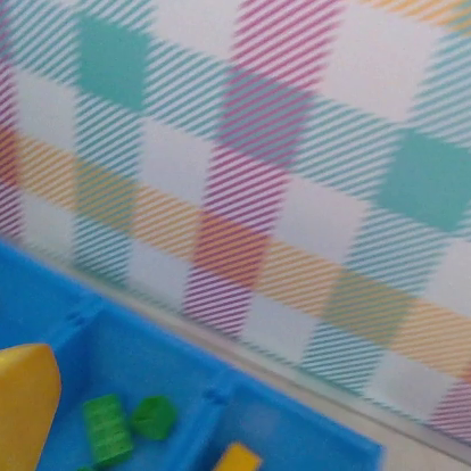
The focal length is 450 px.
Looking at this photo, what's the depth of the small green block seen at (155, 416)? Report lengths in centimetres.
45.2
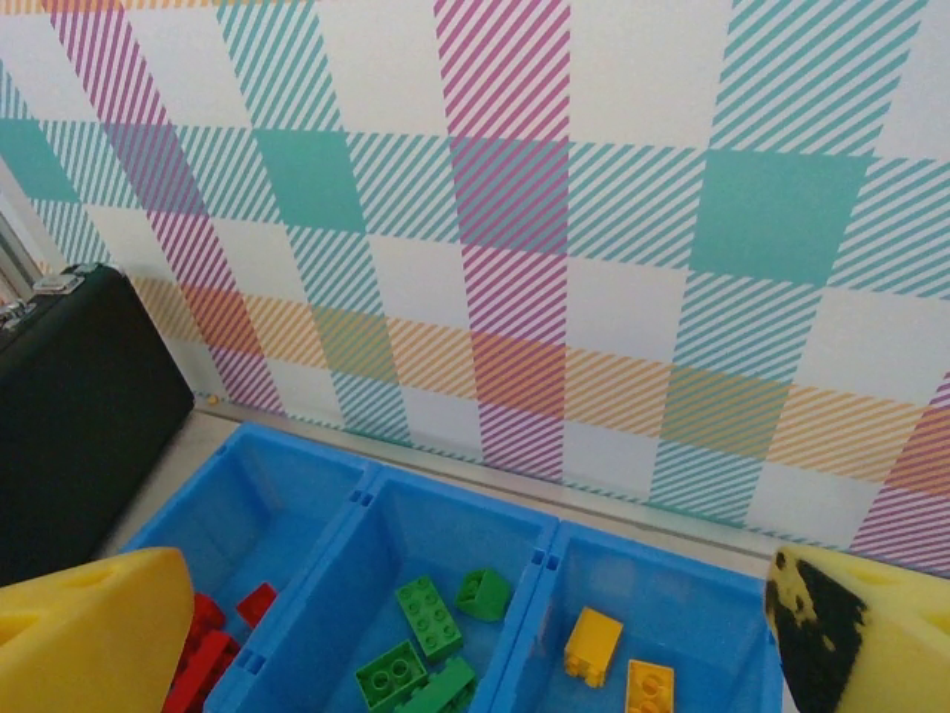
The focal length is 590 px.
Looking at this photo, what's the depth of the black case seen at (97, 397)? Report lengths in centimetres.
56.0
